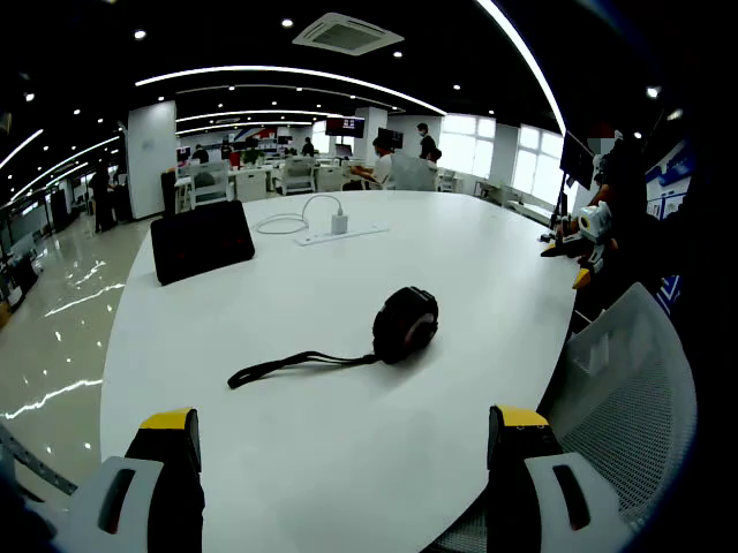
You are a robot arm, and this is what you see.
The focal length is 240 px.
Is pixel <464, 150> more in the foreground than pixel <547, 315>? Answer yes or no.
no

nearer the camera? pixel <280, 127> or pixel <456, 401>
pixel <456, 401>

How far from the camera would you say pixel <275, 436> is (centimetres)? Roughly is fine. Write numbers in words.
twenty centimetres

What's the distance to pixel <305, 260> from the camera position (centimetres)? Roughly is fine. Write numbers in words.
fifty-two centimetres

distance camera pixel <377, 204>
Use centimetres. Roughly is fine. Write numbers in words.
one hundred five centimetres

